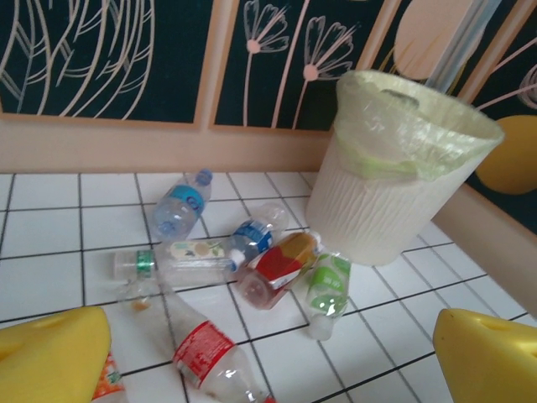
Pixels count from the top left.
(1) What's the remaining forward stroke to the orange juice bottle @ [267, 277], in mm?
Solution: Approx. 304 millimetres.
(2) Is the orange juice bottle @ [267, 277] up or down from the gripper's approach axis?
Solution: Down.
